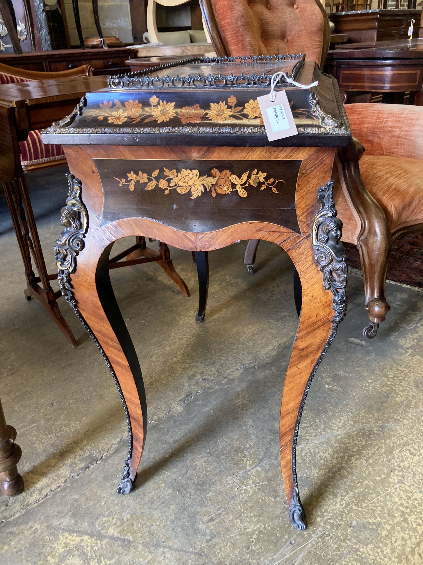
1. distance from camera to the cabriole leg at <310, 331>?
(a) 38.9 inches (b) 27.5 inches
(a)
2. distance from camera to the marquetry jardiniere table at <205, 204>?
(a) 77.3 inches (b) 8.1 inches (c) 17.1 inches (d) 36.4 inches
(d)
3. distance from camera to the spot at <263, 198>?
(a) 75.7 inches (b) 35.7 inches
(b)
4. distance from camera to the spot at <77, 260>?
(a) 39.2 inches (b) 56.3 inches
(a)
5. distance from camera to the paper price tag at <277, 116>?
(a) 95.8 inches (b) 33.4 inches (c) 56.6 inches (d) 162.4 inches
(b)
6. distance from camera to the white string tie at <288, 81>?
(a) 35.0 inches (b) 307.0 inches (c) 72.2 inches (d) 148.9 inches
(a)
